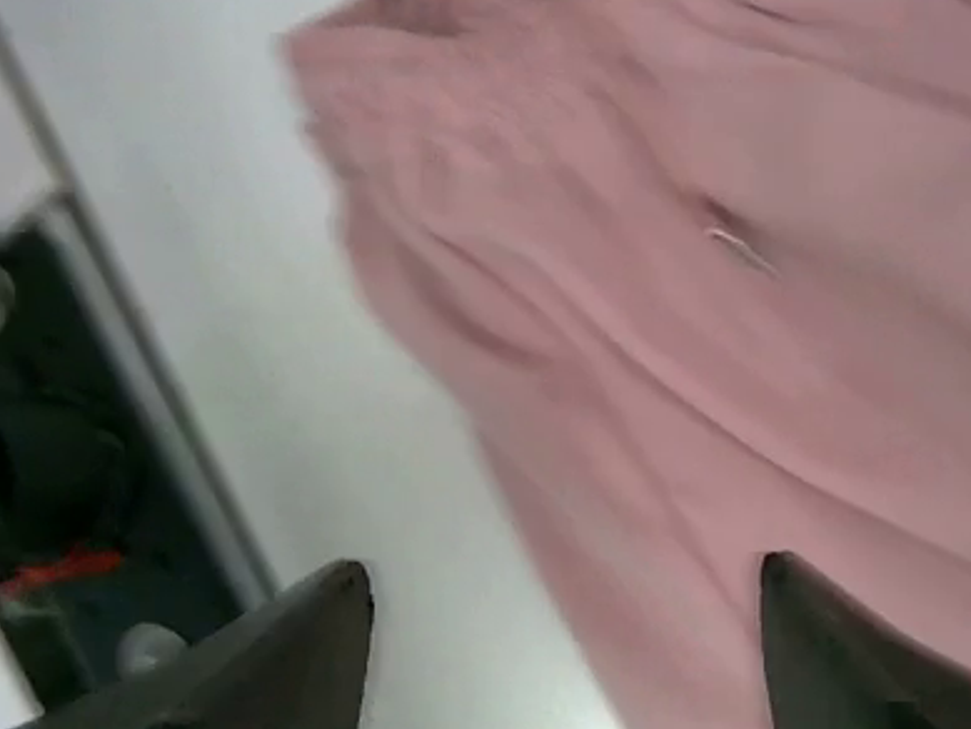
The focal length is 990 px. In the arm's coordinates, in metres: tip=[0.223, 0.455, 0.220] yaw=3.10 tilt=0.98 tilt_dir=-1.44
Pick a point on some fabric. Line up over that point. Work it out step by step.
Fabric: at (819, 210)
Spot straight below the gripper: (727, 550)
Gap right in the picture ≈ 0.035 m
Gap up in the picture ≈ 0.107 m
Picture right, in the arm's axes = (cos(yaw), sin(yaw)) = (cos(3.10), sin(3.10)) = (-0.999, 0.042)
Picture up, in the arm's axes = (-sin(yaw), cos(yaw)) = (-0.042, -0.999)
Move = gap right × picture right + gap up × picture up = 0.035 × (-0.999, 0.042) + 0.107 × (-0.042, -0.999) = (-0.039, -0.105) m
Target = tip + move = (0.223, 0.455) + (-0.039, -0.105) = (0.184, 0.350) m
Distance to move = √((-0.039)² + (-0.105)²) = 0.112 m
Lined up to begin with (within 0.02 m)? 0.112 ≥ 0.02, so no
